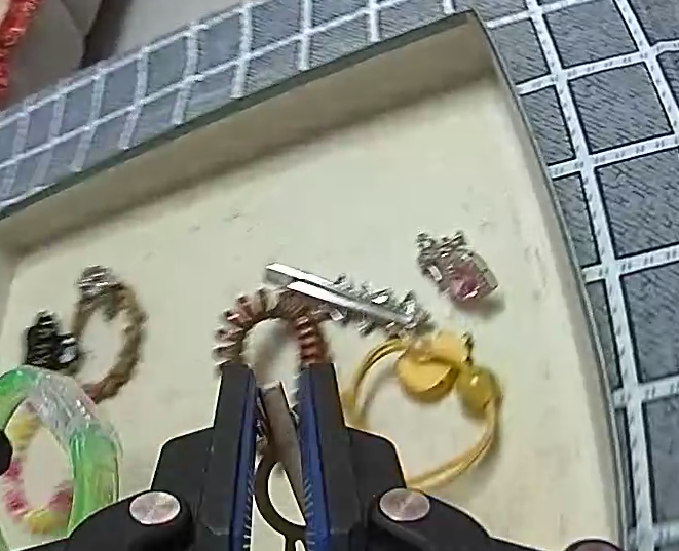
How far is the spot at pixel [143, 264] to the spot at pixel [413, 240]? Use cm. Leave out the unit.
13.2
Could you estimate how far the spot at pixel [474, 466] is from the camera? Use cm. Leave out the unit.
18.7
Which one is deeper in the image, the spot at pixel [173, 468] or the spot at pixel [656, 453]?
spot at pixel [656, 453]
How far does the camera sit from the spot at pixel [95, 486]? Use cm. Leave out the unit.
16.0
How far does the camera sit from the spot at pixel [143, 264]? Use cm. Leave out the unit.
28.8
